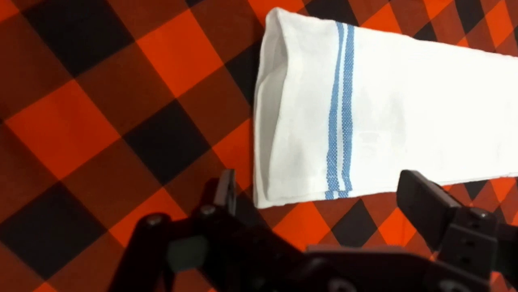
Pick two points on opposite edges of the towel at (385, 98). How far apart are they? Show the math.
True span ≈ 13.5 cm
Edges: (385, 32), (385, 191)
Span in pixels = 191 - 32 = 159 px
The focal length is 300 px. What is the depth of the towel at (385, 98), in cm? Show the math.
Depth = focal length · true span / span in pixels = 300 · 13.5 / 159 = 25.5 cm
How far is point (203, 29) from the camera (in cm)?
18.8
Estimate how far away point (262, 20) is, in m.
0.204
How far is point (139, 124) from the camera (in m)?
0.177
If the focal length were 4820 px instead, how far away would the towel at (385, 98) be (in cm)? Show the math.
Depth = focal length · true span / span in pixels = 4820 · 13.5 / 159 = 409.2 cm
